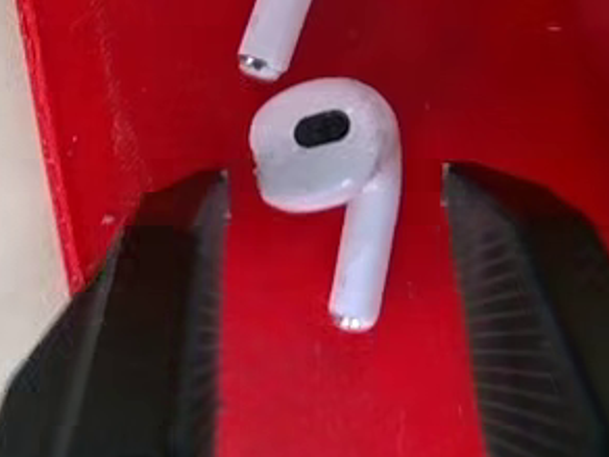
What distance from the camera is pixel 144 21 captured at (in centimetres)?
11.2

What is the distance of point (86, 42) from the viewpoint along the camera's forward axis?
112 millimetres

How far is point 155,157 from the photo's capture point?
0.117 m

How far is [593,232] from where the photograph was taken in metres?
0.078

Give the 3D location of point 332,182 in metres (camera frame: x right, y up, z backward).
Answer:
(0.003, 0.006, -0.108)

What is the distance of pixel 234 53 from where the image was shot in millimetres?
113

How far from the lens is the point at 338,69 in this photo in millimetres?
115

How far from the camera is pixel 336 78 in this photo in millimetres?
111

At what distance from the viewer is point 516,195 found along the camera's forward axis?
8.4 cm

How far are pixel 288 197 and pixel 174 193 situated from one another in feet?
0.081

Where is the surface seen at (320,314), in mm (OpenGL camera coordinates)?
(2, -12, -121)

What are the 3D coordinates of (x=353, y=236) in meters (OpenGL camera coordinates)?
(0.006, -0.001, -0.113)

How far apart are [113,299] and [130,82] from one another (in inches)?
2.00

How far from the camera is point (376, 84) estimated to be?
11.6 cm

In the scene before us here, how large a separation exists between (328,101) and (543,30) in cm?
3.3
